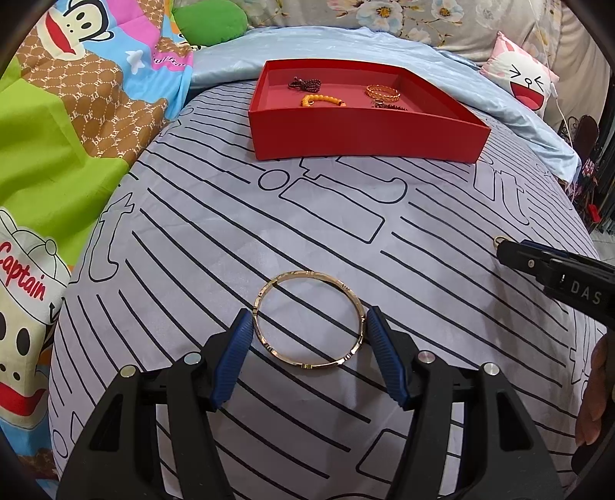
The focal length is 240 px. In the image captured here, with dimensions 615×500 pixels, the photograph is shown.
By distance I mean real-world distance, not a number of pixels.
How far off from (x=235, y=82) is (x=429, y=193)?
39.7cm

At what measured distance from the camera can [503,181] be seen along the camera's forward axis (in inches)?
7.92

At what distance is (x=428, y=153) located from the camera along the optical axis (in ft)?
0.654

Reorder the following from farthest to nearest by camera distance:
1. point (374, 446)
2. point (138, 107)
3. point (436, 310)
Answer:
point (138, 107), point (436, 310), point (374, 446)

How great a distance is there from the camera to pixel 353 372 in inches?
4.26

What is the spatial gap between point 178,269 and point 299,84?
33.2cm

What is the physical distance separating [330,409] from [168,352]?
0.094 metres

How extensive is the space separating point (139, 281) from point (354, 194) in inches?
6.70

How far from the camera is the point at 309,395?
10.2 cm

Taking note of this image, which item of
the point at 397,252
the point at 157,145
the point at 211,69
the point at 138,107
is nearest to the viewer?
the point at 397,252

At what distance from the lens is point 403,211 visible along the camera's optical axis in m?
0.167

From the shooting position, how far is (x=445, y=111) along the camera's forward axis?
0.767ft

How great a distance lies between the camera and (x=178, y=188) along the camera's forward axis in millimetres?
181

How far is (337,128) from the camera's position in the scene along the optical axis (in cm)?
17.6

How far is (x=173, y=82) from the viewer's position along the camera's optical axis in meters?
0.298

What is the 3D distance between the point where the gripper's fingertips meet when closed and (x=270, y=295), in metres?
0.023

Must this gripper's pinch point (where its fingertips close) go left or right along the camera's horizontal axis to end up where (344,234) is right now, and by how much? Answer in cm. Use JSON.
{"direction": "right", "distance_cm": 2.4}

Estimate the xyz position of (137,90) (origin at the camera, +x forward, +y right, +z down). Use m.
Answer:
(0.257, -0.293, -0.275)

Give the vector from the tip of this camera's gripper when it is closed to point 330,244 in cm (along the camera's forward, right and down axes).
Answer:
(2.1, 1.5, -3.9)

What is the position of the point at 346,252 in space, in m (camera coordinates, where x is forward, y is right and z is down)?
(0.148, 0.025, 0.002)

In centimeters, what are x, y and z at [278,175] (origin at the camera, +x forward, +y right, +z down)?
(18.7, -2.4, -6.1)

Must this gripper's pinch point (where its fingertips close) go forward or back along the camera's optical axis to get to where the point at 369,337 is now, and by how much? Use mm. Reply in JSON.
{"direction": "back", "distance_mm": 18}

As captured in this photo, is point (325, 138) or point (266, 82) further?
point (266, 82)

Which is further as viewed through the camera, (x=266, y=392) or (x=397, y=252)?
(x=397, y=252)

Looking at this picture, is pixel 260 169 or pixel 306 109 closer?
pixel 306 109

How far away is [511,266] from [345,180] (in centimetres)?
14.9

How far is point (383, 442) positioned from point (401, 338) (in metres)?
0.061
